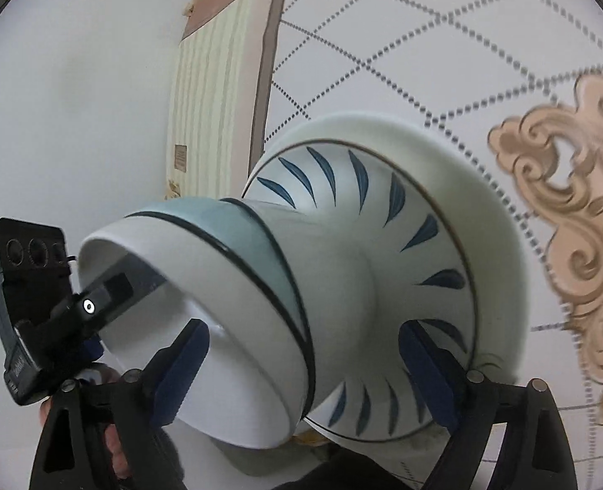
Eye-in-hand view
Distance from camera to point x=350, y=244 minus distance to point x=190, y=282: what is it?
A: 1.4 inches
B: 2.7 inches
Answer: B
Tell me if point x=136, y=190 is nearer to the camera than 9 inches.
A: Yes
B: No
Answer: B
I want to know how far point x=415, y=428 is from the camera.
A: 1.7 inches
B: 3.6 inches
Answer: B
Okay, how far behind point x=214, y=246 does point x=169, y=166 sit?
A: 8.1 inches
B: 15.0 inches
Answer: B
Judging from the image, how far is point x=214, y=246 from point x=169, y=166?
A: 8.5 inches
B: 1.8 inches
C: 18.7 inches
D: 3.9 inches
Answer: C
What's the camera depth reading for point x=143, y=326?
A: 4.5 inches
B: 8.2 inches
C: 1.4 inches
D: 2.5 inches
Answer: A
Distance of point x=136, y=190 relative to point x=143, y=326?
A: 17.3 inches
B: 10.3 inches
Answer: A
